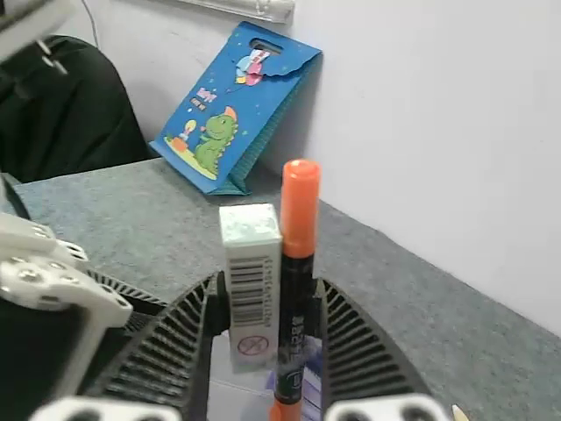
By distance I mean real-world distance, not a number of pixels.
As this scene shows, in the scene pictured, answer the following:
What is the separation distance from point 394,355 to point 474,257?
0.450 meters

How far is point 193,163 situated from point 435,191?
14.17 inches

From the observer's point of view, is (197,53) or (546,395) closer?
(546,395)

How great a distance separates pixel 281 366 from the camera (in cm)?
13.8

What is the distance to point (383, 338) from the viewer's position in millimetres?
95

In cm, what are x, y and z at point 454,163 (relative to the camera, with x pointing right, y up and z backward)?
(19.9, 5.7, -47.6)

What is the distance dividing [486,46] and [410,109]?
107 mm

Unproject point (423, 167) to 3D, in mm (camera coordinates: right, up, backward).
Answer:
(173, 56, -506)

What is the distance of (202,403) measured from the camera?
8.5 cm

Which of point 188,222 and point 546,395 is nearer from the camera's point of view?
point 546,395

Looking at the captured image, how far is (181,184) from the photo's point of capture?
619mm

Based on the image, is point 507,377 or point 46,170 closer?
point 507,377

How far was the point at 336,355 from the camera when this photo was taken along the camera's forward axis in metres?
0.093

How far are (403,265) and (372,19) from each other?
316 mm

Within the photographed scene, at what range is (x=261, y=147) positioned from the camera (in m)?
0.599

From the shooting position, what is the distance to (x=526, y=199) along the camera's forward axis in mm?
430

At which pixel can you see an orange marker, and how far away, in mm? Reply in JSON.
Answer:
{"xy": [300, 211], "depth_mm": 108}

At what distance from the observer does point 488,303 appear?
18.48 inches
